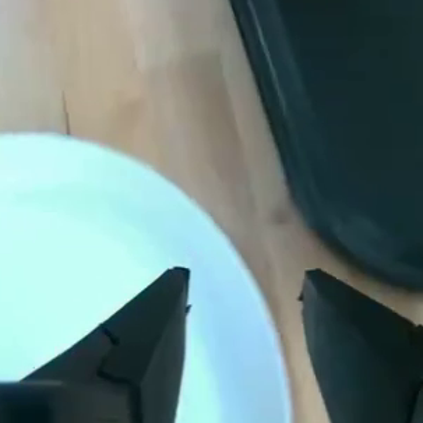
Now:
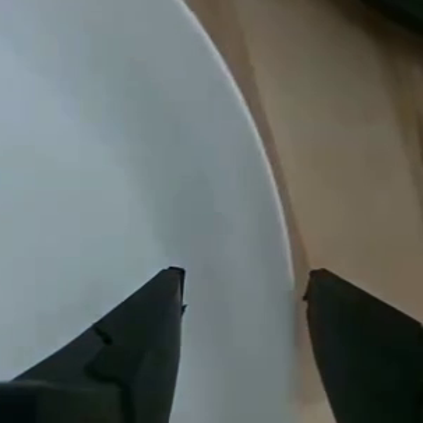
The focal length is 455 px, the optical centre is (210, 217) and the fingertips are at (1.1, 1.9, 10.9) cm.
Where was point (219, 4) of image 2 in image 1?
[256, 236]
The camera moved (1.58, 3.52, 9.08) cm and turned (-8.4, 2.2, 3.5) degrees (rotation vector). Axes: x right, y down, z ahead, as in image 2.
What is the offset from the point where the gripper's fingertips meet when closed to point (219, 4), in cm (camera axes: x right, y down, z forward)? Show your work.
In image 1: (256, 236)
Lens distortion: small
Corrected for the turn = (256, 236) rotated by (8.4, -2.2, -3.5) degrees = (238, 167)
Shift in y = 167 − 4 = 163 px
Pixels from centre = 167 − 217 = -50 px
Depth = (focal length × move down − pixels from centre × move ahead) ÷ shift = (455 × 3.52 − (-50) × 9.08) ÷ 163 = (1601.6 − (-454)) ÷ 163 = 2055.6 ÷ 163 = 12.6 cm
Right of the camera = (x − centre x) × depth ÷ focal length = (219 − 210) × 12.6 ÷ 455 = 0.2 cm
Down from the camera = (y − centre y) × depth ÷ focal length = (4 − 217) × 12.6 ÷ 455 = -5.9 cm
Offset = (right, down, depth) − fingertips = (0.2, -5.9, 12.6) − (1.1, 1.9, 10.9) = (-0.9, -7.8, 1.7) cm
Between the fingers? no
